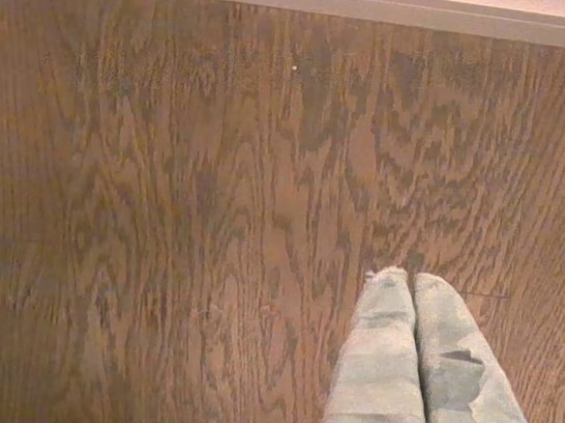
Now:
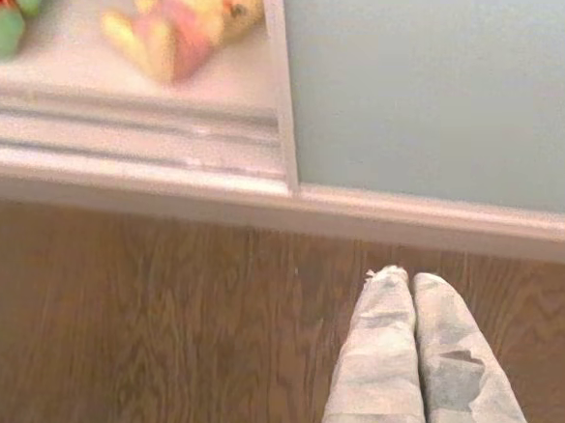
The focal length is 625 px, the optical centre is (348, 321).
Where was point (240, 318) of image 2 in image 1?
[222, 136]
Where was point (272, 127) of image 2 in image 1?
out of view
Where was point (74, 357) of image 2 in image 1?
[15, 190]
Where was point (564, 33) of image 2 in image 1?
out of view
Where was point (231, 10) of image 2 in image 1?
out of view
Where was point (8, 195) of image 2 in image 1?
out of view
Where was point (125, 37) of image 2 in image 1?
out of view
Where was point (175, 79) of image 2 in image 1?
out of view
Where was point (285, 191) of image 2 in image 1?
out of view
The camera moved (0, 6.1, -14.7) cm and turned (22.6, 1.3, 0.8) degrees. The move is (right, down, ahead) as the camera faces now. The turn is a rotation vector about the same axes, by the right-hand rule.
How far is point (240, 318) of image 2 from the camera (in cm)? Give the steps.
In image 1: (222, 136)
Lens distortion: small
Corrected for the turn = (222, 136) rotated by (-22.6, -1.3, -0.8) degrees = (211, 389)
Parallax in y = 389 - 318 = 71 px
Pixels from centre = 389 - 321 = 68 px
Depth = (focal length * move down - pixels from centre * move ahead) / parallax = (625 * 6.1 - 68 * (-14.7)) / 71 = (3812.5 - (-999.6)) / 71 = 4812.1 / 71 = 67.8 cm
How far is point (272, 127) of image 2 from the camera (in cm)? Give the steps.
In image 1: out of view, so can't triangulate
Depth by eye: about 67.2 cm
